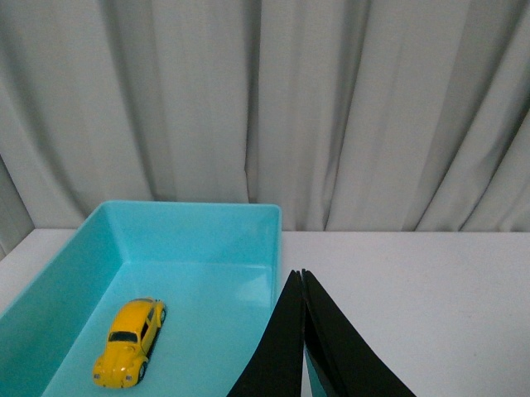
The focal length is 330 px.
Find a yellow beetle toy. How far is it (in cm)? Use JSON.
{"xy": [131, 344], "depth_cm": 32.9}
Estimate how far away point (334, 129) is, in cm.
45.3
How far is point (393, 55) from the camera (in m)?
0.39
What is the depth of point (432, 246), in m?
0.53
